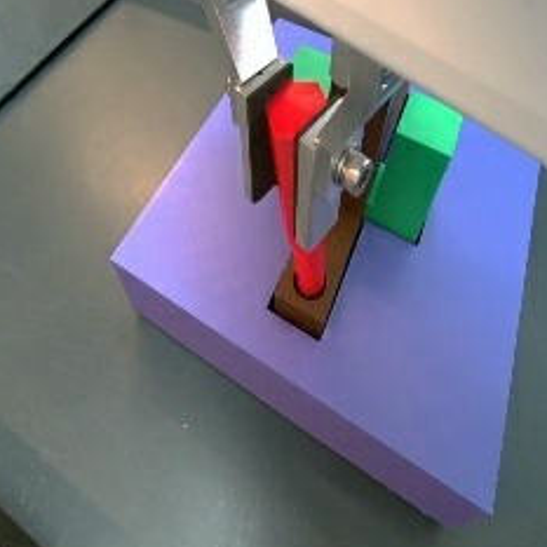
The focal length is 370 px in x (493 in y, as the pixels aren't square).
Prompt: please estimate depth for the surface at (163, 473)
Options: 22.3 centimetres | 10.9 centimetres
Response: 22.3 centimetres

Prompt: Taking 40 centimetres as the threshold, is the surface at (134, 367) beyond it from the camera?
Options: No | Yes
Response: No

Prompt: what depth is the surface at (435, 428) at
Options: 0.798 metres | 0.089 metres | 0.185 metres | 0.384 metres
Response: 0.185 metres

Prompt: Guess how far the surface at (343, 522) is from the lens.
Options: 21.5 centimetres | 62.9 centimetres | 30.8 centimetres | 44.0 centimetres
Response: 21.5 centimetres

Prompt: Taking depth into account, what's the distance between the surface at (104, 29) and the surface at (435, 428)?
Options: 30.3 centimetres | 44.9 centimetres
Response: 44.9 centimetres

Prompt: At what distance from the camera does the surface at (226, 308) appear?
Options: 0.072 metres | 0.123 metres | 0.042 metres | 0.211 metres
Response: 0.211 metres

